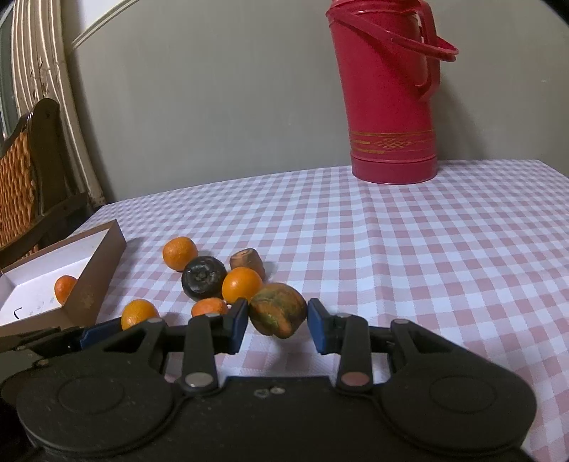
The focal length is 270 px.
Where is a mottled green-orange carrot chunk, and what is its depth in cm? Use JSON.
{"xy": [277, 312], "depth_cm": 12.9}
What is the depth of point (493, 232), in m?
0.214
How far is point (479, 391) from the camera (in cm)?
4.2
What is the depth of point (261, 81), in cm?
45.8
